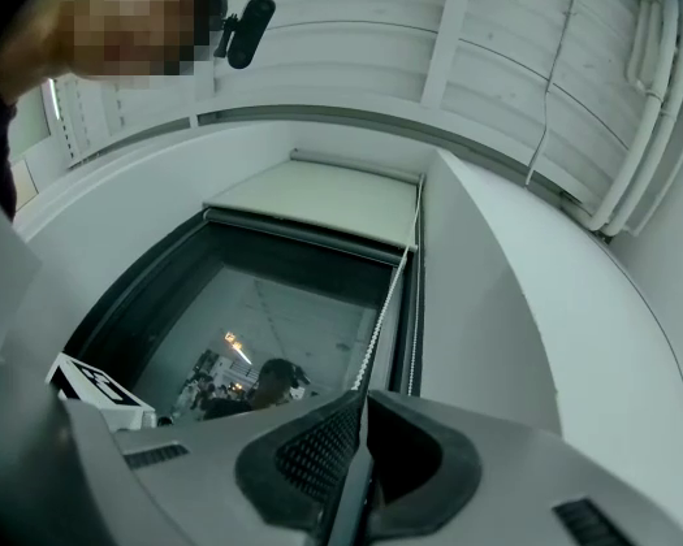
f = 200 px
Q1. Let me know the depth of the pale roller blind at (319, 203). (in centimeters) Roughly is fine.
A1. 65 centimeters

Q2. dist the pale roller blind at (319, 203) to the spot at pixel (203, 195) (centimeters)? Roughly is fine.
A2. 42 centimeters

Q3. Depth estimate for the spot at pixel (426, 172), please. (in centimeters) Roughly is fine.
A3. 89 centimeters

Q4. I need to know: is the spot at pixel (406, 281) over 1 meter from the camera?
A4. no

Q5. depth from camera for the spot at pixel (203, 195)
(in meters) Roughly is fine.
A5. 0.61 meters

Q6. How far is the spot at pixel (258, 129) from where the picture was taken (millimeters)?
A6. 733 millimeters

